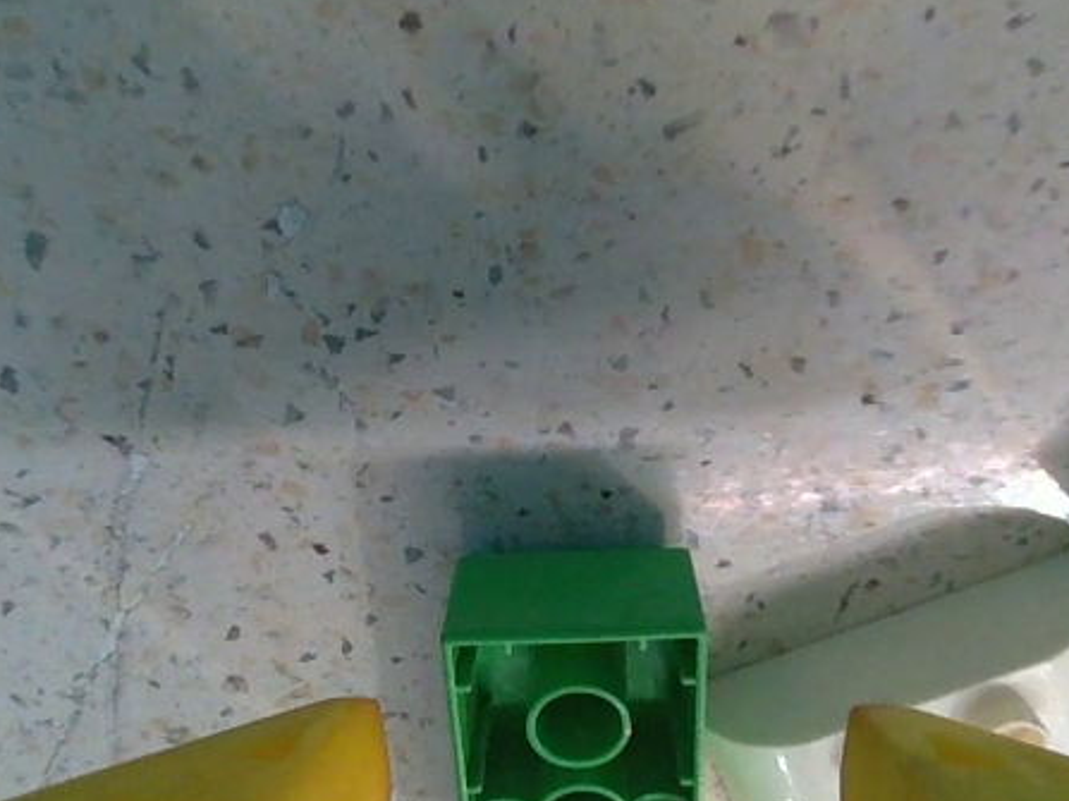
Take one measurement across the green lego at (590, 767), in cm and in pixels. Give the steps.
Real size ≈ 3.1 cm
Edges: (460, 767), (699, 767)
Size in pixels = 699 - 460 = 239 px
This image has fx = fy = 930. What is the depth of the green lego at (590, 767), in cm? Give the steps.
Depth = focal length * real size / size in pixels = 930 * 3.1 / 239 = 12.1 cm
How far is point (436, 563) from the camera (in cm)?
13.2
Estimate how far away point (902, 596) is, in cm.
13.6
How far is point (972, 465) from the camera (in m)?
0.128
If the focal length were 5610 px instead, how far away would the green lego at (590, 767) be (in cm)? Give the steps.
Depth = focal length * real size / size in pixels = 5610 * 3.1 / 239 = 72.8 cm
